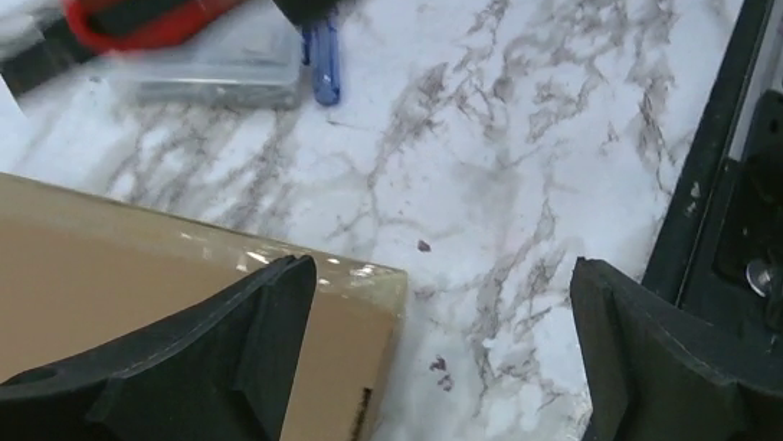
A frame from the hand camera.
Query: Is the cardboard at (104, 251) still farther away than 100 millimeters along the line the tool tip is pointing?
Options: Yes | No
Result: No
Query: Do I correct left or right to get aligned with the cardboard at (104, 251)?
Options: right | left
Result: left
